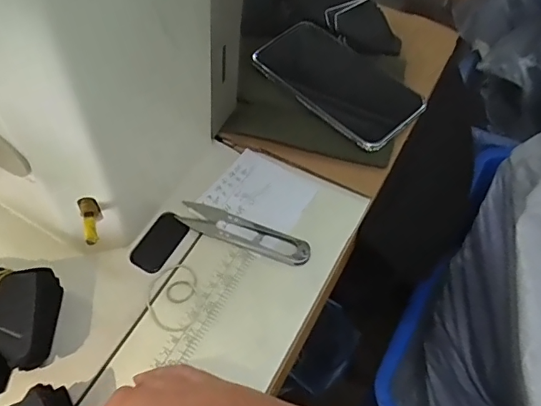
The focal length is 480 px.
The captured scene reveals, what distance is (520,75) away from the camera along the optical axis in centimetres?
71.7

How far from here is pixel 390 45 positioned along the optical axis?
484mm

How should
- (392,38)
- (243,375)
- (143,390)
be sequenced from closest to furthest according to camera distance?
1. (143,390)
2. (243,375)
3. (392,38)

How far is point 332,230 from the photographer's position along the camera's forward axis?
0.394 meters

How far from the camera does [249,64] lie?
18.91 inches

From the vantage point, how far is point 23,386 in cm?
33.6

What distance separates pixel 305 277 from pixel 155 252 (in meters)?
0.124

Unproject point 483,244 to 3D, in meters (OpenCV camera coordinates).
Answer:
(0.265, 0.052, 0.593)

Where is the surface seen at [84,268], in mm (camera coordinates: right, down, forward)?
(-148, 52, 378)

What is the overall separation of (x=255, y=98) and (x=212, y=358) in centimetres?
24.8

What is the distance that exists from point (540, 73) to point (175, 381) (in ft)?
2.211

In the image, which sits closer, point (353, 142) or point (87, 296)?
point (87, 296)

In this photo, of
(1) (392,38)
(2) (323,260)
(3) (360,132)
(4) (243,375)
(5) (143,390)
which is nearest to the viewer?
(5) (143,390)

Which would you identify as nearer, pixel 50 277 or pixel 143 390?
pixel 143 390

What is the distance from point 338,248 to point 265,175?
0.316 feet

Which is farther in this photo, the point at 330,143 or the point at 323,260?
the point at 330,143

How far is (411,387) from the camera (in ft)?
2.461

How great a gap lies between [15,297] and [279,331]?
0.184m

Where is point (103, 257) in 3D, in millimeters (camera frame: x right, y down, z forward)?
(-134, 44, 385)

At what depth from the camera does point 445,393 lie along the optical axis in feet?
2.178

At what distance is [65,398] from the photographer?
320 mm

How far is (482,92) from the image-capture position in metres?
0.773

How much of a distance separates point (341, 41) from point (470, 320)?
15.53 inches
